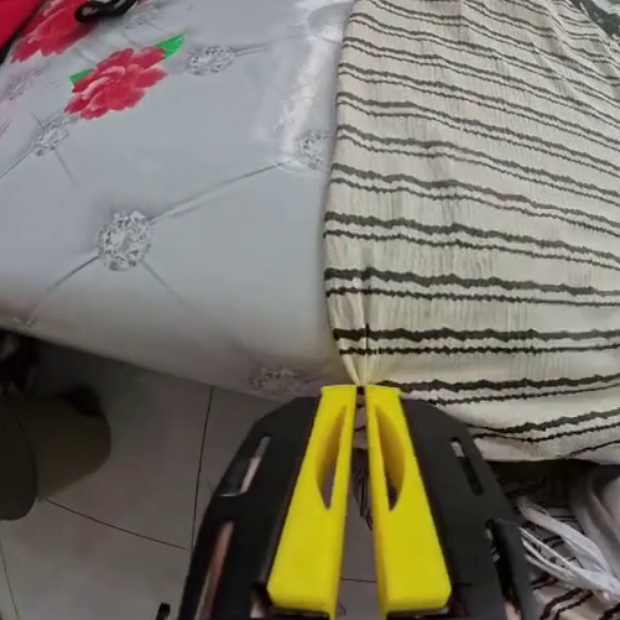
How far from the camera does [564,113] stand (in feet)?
0.78

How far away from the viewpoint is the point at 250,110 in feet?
0.71

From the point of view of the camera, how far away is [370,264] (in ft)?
0.65

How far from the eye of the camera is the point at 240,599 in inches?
2.00

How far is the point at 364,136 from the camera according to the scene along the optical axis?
217 millimetres

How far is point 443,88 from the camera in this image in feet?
0.77

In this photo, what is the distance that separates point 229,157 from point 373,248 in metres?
0.10

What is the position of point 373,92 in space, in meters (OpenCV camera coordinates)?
(0.038, -0.158, 0.227)

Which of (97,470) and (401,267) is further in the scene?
(97,470)

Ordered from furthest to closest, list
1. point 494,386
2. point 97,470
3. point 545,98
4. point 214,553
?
1. point 97,470
2. point 545,98
3. point 494,386
4. point 214,553

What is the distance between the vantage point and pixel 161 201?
0.20m

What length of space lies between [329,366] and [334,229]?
0.260 ft

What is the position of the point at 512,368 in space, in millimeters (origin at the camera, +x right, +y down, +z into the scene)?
(127, 33, 192)

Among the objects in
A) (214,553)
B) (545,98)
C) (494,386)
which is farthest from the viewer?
(545,98)

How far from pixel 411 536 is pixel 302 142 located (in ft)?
0.72

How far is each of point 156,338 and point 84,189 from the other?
11.0cm

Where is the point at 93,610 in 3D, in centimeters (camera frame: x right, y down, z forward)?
(-84.4, 98.1, 80.7)

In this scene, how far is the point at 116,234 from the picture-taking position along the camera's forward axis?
199mm

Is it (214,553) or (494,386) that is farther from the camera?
(494,386)

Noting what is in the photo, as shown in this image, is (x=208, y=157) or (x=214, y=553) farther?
(x=208, y=157)

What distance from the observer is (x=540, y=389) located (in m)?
0.19

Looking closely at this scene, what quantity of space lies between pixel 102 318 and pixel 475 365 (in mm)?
233
